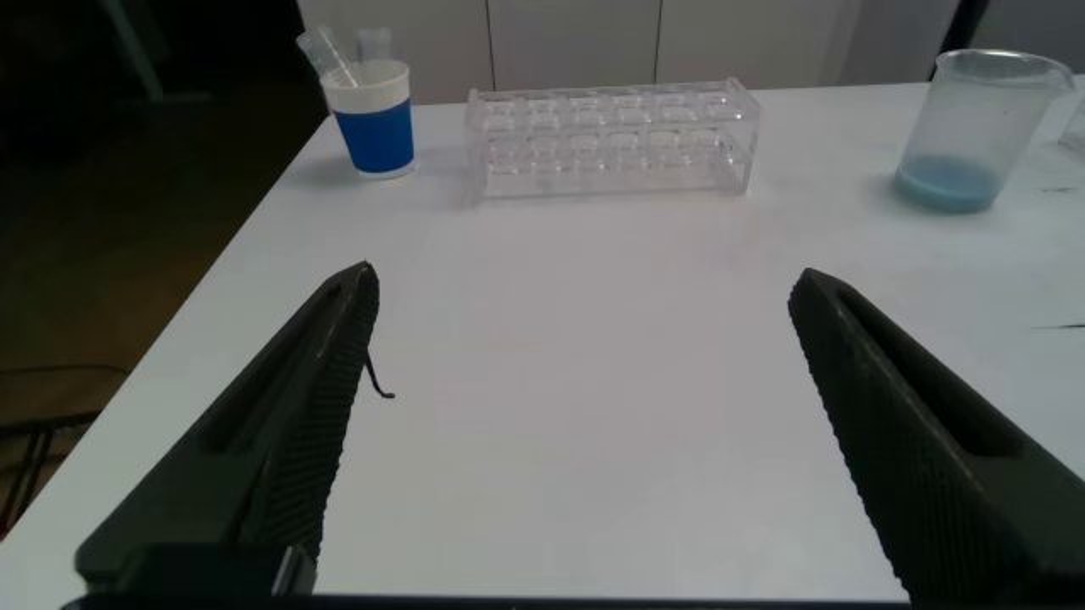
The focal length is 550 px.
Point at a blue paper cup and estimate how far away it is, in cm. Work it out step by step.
Location: (370, 107)
Edge pixels: (364, 64), (372, 179)
Size in the image = sqrt((372 - 364)^2 + (179 - 64)^2) = 115 px
Actual size ≈ 10.5 cm
Depth = focal length * actual size / size in the image = 550 * 10.5 / 115 = 50.2 cm
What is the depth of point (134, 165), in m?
2.41
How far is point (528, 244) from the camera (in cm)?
43.0
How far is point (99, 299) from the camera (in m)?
1.71
